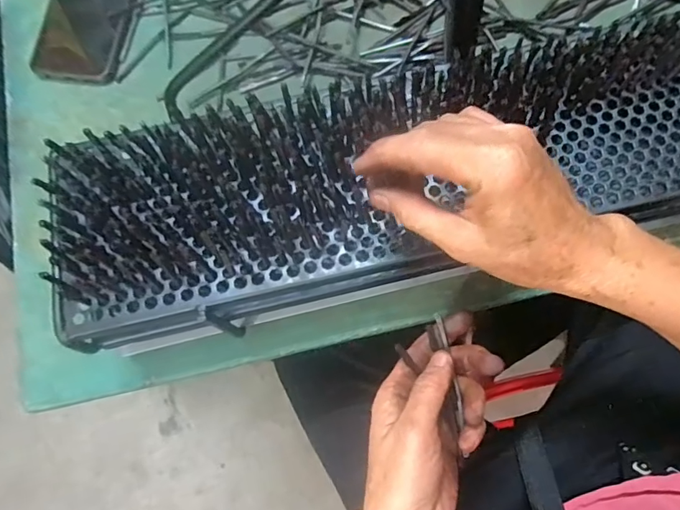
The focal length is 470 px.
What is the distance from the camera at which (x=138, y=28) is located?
1.694ft

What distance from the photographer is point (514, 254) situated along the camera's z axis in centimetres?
22.4

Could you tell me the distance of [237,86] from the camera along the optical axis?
0.481m

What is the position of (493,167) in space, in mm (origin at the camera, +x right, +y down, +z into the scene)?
(70, -39, 207)

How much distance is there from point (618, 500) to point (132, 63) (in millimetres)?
573

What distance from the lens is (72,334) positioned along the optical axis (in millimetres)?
336

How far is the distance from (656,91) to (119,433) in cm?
107.6

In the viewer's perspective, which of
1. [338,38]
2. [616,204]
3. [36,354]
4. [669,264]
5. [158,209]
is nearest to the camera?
[669,264]

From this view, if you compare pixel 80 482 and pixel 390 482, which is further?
pixel 80 482

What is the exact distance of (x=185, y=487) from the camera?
96.3cm

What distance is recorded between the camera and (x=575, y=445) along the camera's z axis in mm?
380

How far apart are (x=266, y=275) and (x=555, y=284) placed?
186 millimetres

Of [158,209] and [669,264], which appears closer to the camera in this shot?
[669,264]

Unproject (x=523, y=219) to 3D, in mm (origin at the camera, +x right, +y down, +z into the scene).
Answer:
(87, -16, 212)

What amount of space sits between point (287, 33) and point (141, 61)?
0.467 ft

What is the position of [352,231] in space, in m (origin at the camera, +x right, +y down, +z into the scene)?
(0.011, -0.015, 0.325)

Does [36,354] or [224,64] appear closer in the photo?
[36,354]

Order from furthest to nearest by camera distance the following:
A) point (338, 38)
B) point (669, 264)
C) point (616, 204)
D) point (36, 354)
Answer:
point (338, 38) > point (36, 354) > point (616, 204) > point (669, 264)

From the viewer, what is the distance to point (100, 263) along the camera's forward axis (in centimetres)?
33.2

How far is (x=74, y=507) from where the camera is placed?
97.7 cm

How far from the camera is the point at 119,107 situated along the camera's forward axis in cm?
50.5

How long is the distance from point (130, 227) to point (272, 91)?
20.7 centimetres

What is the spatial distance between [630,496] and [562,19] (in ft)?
1.397
